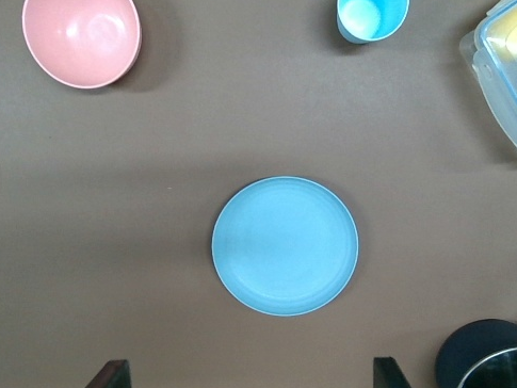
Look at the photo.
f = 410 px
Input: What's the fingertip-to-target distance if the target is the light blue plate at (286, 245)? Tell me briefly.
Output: From the fingertips, the distance to the light blue plate at (286, 245) comes to 42.4 cm.
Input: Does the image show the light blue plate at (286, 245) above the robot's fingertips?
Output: Yes.
